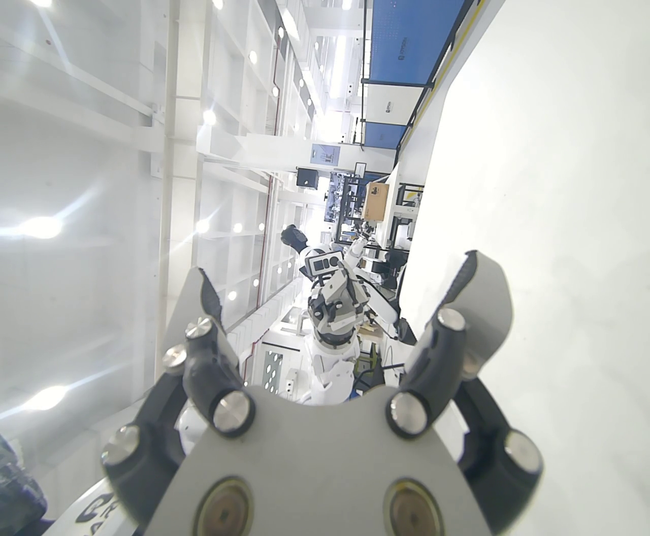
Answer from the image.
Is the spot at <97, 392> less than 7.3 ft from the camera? no
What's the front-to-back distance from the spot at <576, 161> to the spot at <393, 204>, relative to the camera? 4.1 ft
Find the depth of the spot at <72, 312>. 9.9 ft
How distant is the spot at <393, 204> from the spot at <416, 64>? 7.7 ft
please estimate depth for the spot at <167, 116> 12.7 ft
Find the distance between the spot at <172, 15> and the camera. 12.0 ft
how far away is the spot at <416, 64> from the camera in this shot 8.7 ft
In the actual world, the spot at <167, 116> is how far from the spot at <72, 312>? 10.9 ft
